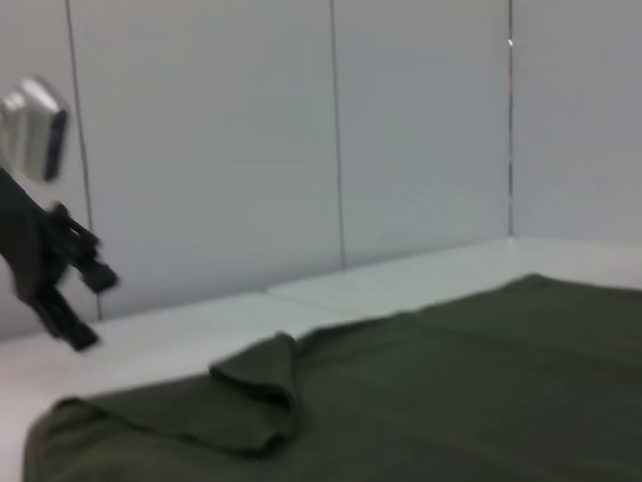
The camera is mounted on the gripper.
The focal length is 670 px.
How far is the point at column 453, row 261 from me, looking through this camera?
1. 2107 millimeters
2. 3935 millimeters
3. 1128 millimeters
3. 1128 millimeters
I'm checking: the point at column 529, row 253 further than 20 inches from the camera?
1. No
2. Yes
2. Yes
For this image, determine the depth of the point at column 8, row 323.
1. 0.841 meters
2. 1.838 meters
1. 0.841 meters
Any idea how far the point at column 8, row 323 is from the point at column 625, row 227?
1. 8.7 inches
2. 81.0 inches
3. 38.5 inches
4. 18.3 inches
3. 38.5 inches
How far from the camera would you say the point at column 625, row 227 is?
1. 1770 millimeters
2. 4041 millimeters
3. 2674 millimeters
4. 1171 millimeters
4. 1171 millimeters
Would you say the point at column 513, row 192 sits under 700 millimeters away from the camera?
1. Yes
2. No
2. No
